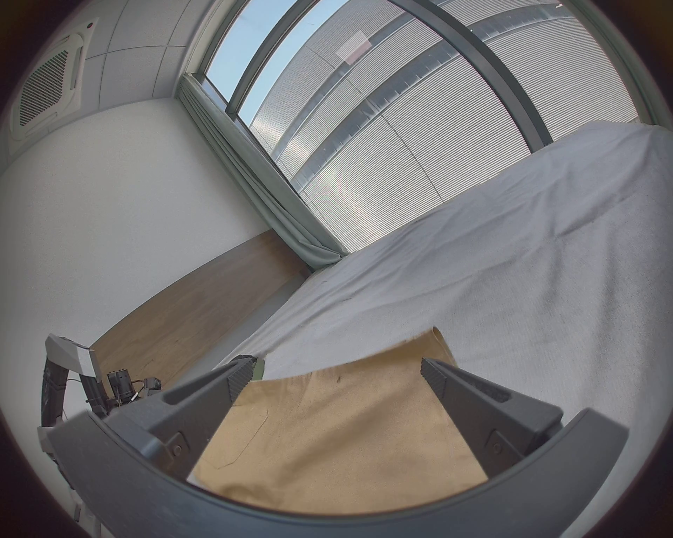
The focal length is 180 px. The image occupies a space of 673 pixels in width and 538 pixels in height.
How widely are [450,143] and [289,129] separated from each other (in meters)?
1.023

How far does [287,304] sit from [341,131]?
1046 mm

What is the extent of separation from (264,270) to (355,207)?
71.1cm

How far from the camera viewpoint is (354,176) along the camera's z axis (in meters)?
1.002

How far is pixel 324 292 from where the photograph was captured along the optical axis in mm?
706

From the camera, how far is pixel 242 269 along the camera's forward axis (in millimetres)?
1058

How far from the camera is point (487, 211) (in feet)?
1.221

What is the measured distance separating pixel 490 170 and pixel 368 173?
2.182ft

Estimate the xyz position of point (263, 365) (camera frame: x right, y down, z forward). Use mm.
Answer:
(-198, 261, 443)

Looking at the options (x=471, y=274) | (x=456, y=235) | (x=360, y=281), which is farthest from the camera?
(x=360, y=281)

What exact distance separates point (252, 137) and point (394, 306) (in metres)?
1.574

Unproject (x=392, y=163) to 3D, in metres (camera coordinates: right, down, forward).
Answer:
(0.312, -0.577, 0.877)

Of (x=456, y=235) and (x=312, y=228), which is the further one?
(x=312, y=228)

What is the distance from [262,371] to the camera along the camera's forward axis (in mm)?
412

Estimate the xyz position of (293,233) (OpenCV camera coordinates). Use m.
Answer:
(-0.281, -0.249, 1.195)

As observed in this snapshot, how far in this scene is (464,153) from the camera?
69.3 centimetres

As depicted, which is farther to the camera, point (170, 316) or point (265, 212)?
point (265, 212)

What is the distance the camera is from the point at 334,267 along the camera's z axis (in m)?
1.071

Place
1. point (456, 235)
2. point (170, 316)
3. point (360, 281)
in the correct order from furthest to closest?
point (170, 316)
point (360, 281)
point (456, 235)

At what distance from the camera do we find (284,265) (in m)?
1.267

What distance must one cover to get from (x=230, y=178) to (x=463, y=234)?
5.124 feet

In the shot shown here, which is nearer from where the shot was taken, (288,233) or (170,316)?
(170,316)

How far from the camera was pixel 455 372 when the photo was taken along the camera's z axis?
66 mm
